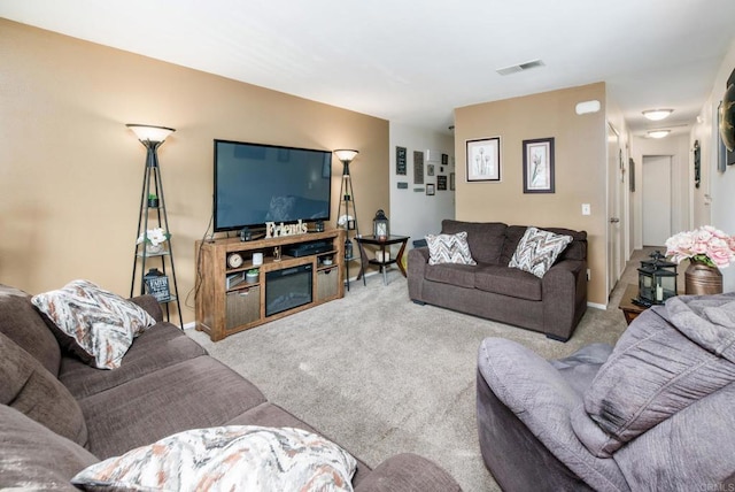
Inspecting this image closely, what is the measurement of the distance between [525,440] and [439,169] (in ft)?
19.0

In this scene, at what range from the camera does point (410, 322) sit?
139 inches

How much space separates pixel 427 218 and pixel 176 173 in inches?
167

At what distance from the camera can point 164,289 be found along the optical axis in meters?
2.99

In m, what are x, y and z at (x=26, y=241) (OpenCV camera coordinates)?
(-2.43, -0.03, 2.55)

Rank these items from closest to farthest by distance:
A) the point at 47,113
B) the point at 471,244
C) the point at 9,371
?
the point at 9,371, the point at 47,113, the point at 471,244

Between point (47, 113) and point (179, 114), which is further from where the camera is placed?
point (179, 114)

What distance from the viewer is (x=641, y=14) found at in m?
2.39

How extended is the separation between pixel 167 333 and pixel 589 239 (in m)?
4.07

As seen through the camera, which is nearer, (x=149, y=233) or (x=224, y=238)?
(x=149, y=233)

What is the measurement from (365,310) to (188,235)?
1928mm

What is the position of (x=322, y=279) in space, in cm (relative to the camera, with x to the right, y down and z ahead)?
(-52, 39, 414)

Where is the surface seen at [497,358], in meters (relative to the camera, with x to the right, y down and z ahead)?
(0.50, 0.43, 1.38)

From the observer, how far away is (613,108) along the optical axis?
14.4ft

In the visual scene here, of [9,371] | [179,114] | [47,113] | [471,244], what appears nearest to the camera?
[9,371]

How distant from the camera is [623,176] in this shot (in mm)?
5277

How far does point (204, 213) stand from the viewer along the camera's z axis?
3.48 metres

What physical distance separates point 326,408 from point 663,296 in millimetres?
2186

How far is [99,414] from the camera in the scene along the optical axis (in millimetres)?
1334

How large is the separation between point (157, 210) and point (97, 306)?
1521 mm

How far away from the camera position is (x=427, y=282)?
3.95 meters

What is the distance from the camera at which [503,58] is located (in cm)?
308

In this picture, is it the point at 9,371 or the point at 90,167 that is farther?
the point at 90,167
